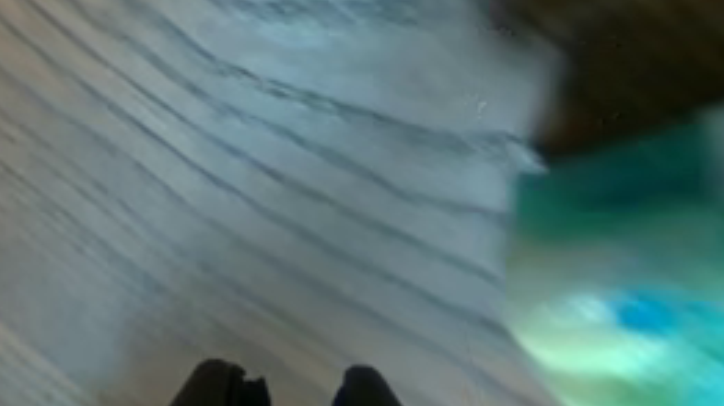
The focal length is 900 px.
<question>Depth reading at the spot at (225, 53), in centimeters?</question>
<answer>13 cm</answer>
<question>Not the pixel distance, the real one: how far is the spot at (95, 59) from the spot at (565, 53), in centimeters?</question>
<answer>7 cm</answer>
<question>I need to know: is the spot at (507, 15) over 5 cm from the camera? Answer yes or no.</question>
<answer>yes</answer>
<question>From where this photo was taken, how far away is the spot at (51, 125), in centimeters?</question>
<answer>15 cm</answer>
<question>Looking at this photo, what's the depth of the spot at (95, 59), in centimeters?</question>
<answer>14 cm</answer>
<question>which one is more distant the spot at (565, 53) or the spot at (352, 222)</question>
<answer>the spot at (352, 222)</answer>
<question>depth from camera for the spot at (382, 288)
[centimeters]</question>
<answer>15 cm</answer>
